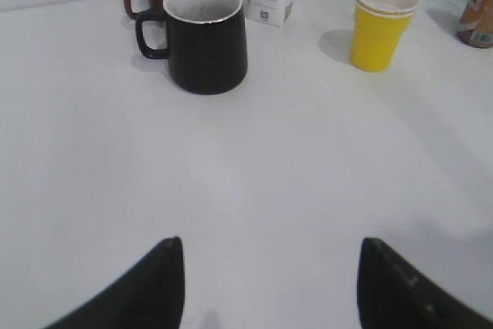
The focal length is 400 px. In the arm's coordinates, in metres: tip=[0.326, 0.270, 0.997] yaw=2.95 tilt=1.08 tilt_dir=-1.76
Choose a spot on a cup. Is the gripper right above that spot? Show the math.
Cup: pixel (205, 50)
Going straight down, the gripper lands: below the picture
Offset right in the picture ~ -0.059 m
Offset up in the picture ~ 0.290 m
Picture right, in the arm's axes = (cos(yaw), sin(yaw)) = (cos(2.95), sin(2.95)) = (-0.982, 0.190)
Picture up, in the arm's axes = (-sin(yaw), cos(yaw)) = (-0.190, -0.982)
Move = offset right * picture right + offset up * picture up = -0.059 * (-0.982, 0.190) + 0.290 * (-0.190, -0.982) = (0.003, -0.296) m
New position = tip + move = (0.326, 0.270) + (0.003, -0.296) = (0.329, -0.026) m
Distance to move = sqrt(0.003**2 + (-0.296)**2) = 0.296 m
Lined up (within 0.02 m)? 0.296 >= 0.02, so no
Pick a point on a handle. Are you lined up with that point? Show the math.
Handle: pixel (147, 15)
Going straight down, the gripper lands: below the picture
Offset right in the picture ~ -0.122 m
Offset up in the picture ~ 0.328 m
Picture right, in the arm's axes = (cos(yaw), sin(yaw)) = (cos(2.95), sin(2.95)) = (-0.982, 0.190)
Picture up, in the arm's axes = (-sin(yaw), cos(yaw)) = (-0.190, -0.982)
Move = offset right * picture right + offset up * picture up = -0.122 * (-0.982, 0.190) + 0.328 * (-0.190, -0.982) = (0.057, -0.345) m
New position = tip + move = (0.326, 0.270) + (0.057, -0.345) = (0.383, -0.075) m
Distance to move = sqrt(0.057**2 + (-0.345)**2) = 0.350 m
Lined up (within 0.02 m)? 0.350 >= 0.02, so no
